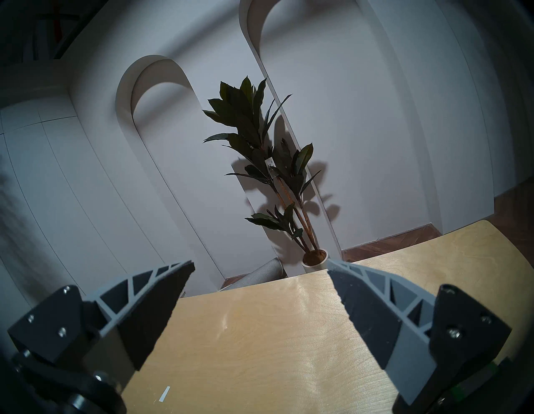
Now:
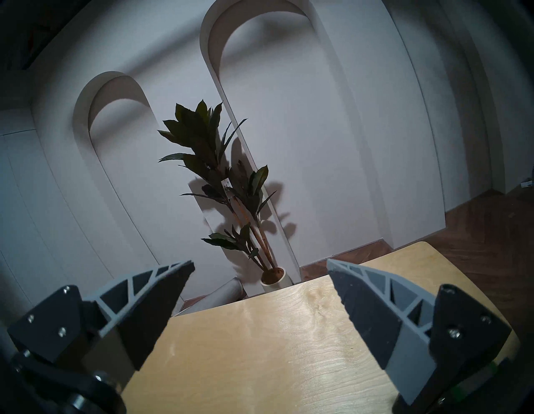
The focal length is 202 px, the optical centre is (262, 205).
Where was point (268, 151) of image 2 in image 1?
[312, 130]
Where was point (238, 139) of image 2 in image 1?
[281, 117]
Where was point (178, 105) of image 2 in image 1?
[222, 83]
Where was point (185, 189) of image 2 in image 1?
[228, 169]
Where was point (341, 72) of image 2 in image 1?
[388, 44]
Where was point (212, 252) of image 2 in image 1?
[253, 232]
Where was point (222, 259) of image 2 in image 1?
[264, 239]
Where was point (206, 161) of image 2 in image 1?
[249, 140]
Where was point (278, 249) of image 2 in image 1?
[321, 230]
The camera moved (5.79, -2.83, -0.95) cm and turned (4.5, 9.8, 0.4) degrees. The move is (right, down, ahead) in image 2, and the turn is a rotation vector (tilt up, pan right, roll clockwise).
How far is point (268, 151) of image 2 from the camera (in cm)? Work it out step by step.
Match in image 1: (312, 130)
Lens distortion: small
Corrected for the turn = (312, 130) rotated by (-4.5, -9.8, -0.4) degrees = (275, 149)
Parallax in x = 275 - 268 = 7 px, too small to triangulate
Estimated depth ≈ 156.8 cm
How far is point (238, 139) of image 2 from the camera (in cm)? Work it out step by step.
Match in image 1: (281, 117)
Lens distortion: small
Corrected for the turn = (281, 117) rotated by (-4.5, -9.8, -0.4) degrees = (246, 135)
Parallax in x = 246 - 238 = 8 px, too small to triangulate
Estimated depth ≈ 136.5 cm
